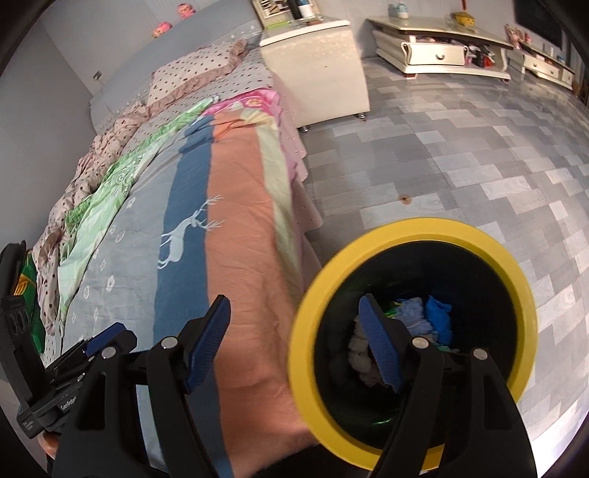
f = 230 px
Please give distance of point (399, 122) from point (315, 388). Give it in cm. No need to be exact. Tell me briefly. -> 131 centimeters
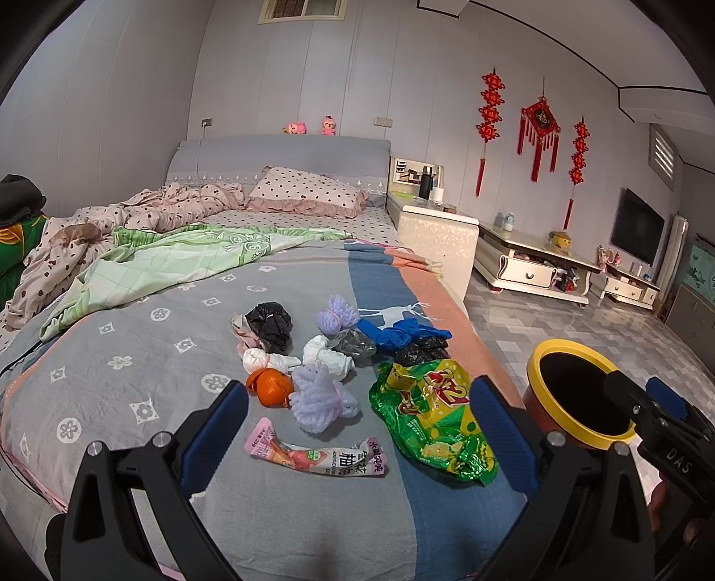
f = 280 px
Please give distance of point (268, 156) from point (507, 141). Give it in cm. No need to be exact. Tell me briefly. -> 224 centimeters
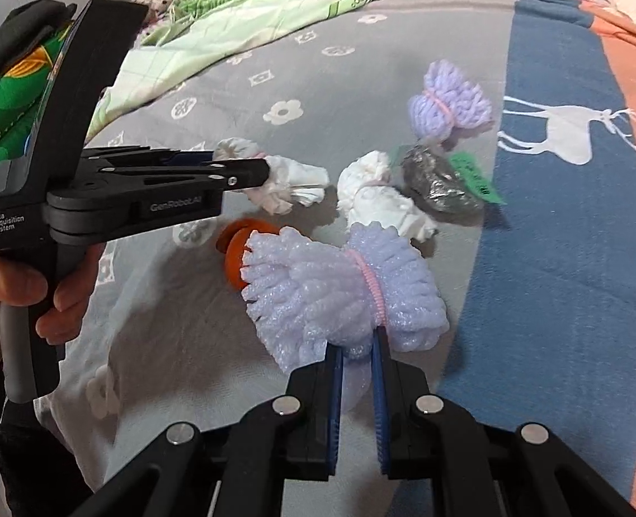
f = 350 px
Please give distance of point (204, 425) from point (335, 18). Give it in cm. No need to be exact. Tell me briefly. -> 61 centimeters
